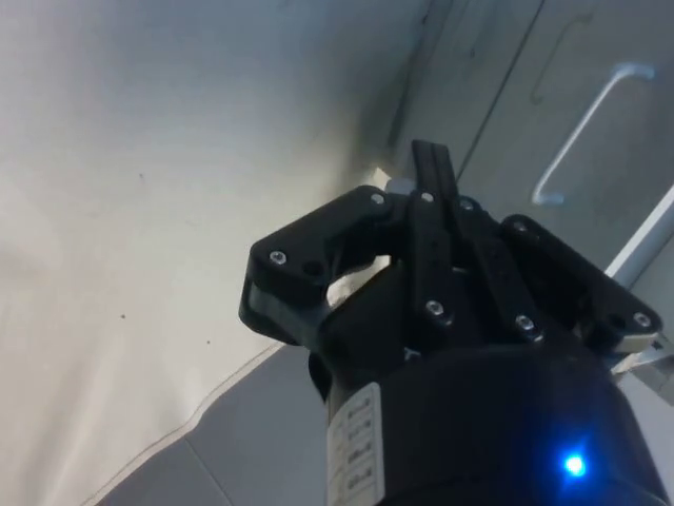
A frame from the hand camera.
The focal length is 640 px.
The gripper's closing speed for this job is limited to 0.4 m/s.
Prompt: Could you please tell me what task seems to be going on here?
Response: Possibly handling a cloth

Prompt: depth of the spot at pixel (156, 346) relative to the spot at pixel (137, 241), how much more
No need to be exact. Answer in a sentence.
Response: The extra depth of the spot at pixel (156, 346) over the spot at pixel (137, 241) is 101mm.

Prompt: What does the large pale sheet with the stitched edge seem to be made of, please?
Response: Woven fabric

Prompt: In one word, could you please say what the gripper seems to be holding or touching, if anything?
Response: Cloth

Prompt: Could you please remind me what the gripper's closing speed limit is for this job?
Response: The gripper's closing speed is limited to 0.4 m/s.

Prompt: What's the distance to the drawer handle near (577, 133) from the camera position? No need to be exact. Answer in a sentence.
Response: From the viewpoint of this photo, the drawer handle near (577, 133) is 495mm away.

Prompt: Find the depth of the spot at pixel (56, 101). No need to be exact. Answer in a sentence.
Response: The distance from the camera to the spot at pixel (56, 101) is 389mm.

